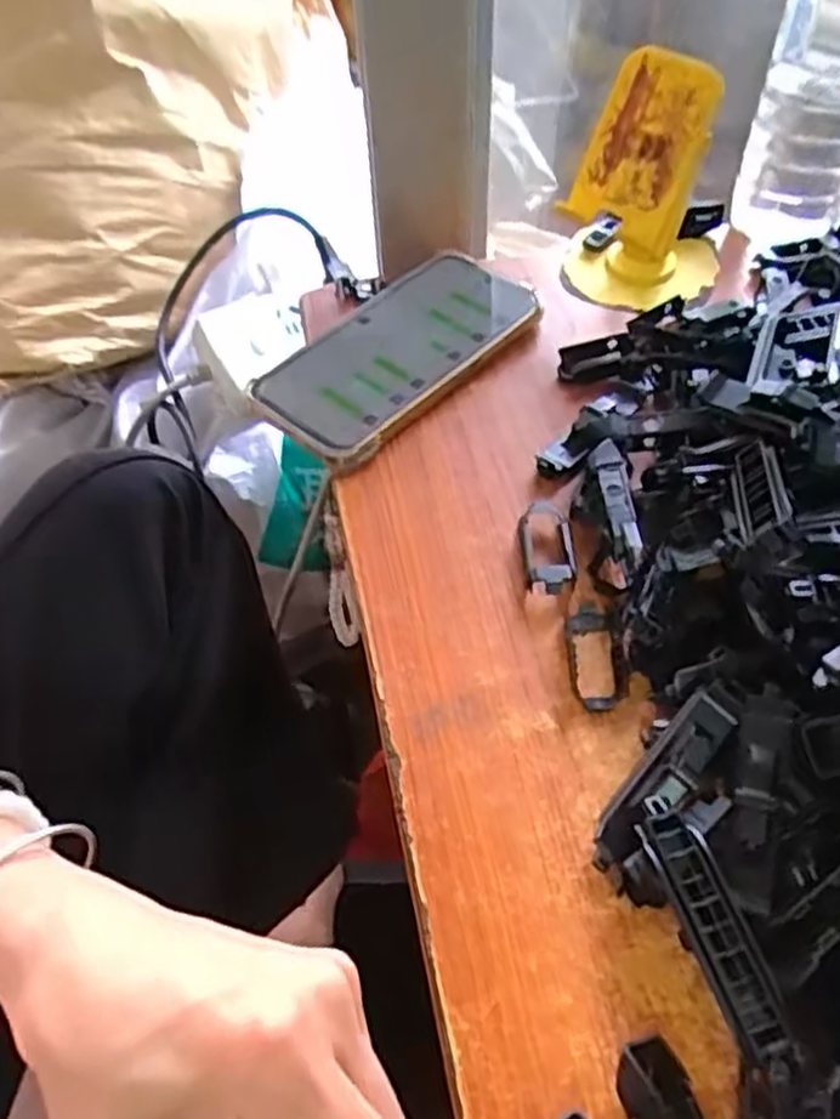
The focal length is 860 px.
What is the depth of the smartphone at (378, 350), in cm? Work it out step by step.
Edge pixels: (289, 435), (508, 279)
Actual size across the line of sight ~ 15.1 cm
Size in pixels = sqrt((508 - 289)**2 + (435 - 279)**2) = 269 px
Distance = focal length * actual size / size in pixels = 860 * 15.1 / 269 = 48.3 cm
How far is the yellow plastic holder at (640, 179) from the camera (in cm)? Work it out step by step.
Edge pixels: (644, 46), (637, 313)
Actual size across the line of sight ~ 15.2 cm
Size in pixels = sqrt((644 - 637)**2 + (313 - 46)**2) = 267 px
Distance = focal length * actual size / size in pixels = 860 * 15.2 / 267 = 49.0 cm
